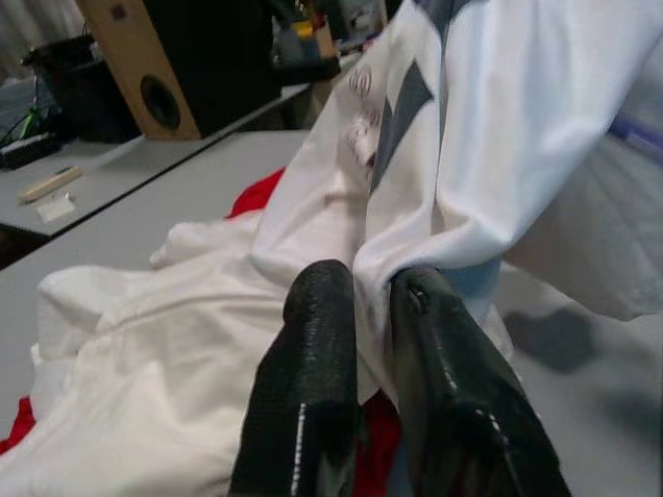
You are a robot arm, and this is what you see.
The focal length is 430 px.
Looking at this photo, what's the depth of pixel (645, 33)?
Answer:
roughly 4.8 inches
What's the extra depth of pixel (227, 438) beyond pixel (461, 322)?
Answer:
roughly 4.2 inches
Camera distance of pixel (545, 69)?
Answer:
roughly 4.8 inches
